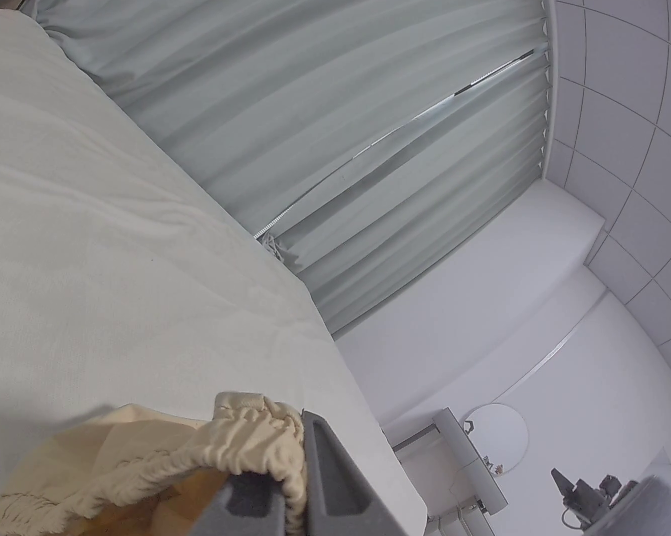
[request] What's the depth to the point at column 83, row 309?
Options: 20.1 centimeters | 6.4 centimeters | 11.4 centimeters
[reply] 20.1 centimeters
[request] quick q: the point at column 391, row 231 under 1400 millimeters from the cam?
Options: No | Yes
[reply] No
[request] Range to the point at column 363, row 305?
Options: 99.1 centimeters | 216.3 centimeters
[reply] 216.3 centimeters
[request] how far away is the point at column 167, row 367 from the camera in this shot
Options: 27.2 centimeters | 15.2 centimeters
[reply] 27.2 centimeters
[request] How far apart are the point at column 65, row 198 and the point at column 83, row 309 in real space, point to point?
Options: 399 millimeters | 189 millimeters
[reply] 189 millimeters
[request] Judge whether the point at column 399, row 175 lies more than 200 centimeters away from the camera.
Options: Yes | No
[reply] No
